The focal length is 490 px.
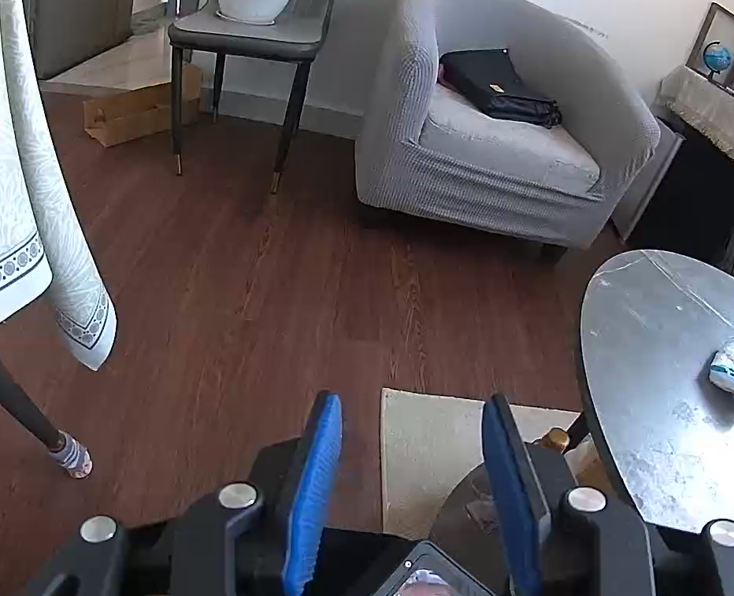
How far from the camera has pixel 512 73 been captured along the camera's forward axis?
131.5 cm

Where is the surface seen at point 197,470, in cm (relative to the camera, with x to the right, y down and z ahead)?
(-27.6, 27.6, 71.0)

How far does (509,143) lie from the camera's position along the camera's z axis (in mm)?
1064

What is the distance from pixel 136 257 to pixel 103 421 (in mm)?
438

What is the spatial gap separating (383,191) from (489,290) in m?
0.372

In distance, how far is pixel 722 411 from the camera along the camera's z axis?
29.8 centimetres

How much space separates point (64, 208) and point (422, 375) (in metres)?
0.749

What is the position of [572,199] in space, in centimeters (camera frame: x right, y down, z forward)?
(52.3, -25.1, 114.0)

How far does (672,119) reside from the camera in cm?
144.9

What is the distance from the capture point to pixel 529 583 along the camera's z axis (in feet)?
0.229

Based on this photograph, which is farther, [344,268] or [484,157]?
[344,268]

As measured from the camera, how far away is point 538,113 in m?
1.203

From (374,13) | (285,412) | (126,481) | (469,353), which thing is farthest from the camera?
(374,13)

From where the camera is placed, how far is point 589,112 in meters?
1.162

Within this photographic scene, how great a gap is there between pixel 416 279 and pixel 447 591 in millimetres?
997

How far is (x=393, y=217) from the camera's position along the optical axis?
1378 mm

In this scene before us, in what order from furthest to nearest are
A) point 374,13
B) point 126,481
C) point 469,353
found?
point 374,13 > point 469,353 > point 126,481

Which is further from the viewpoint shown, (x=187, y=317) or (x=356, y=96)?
(x=356, y=96)

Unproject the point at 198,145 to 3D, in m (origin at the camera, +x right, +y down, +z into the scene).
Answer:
(-0.560, -0.492, 1.463)

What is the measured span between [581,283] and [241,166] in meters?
1.095

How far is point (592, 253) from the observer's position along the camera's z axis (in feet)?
4.996

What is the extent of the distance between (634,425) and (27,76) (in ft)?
1.642
